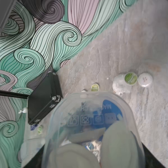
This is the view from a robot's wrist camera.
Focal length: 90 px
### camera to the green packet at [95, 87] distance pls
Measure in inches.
17.4

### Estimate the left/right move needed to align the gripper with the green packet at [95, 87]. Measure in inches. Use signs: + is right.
0.4

